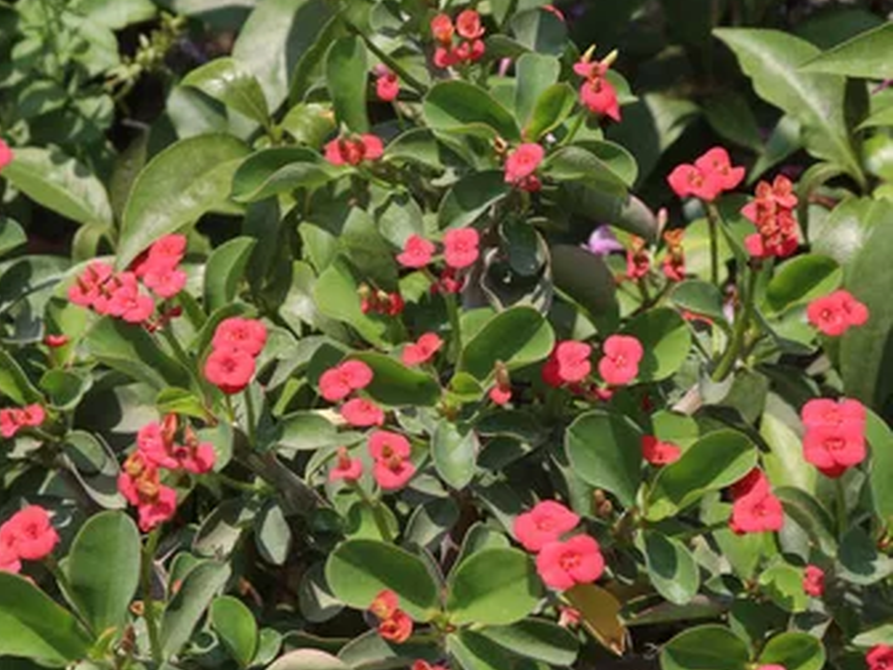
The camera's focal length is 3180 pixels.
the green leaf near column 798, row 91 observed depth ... 1.23 m
